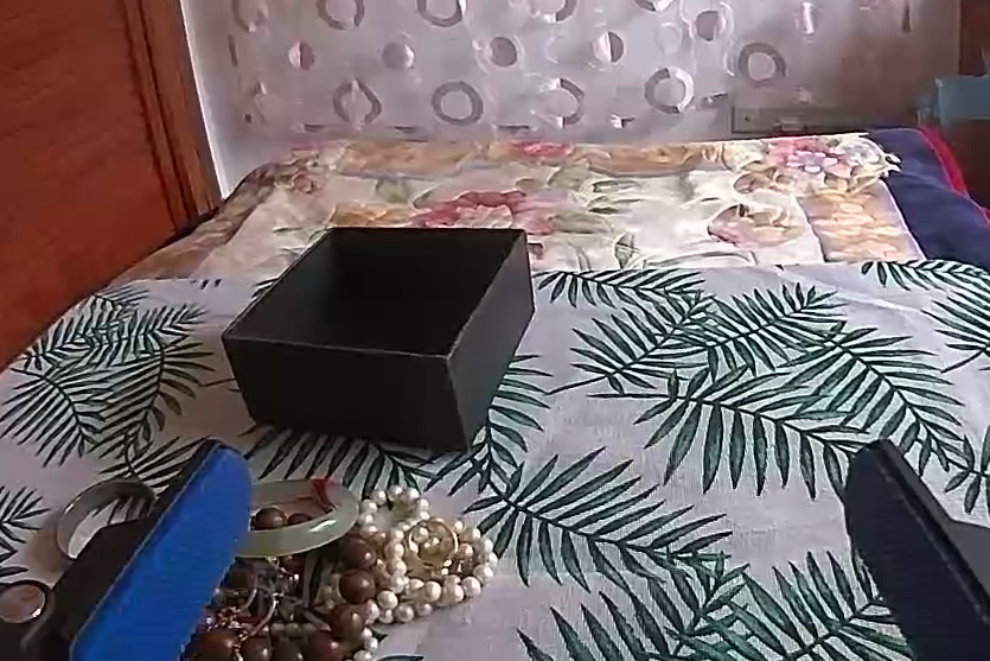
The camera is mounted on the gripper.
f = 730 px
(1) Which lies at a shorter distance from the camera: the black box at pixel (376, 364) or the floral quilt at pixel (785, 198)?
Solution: the black box
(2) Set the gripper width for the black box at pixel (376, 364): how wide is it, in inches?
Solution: about 6.1 inches
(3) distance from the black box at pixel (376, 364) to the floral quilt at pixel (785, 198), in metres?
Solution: about 1.085 metres
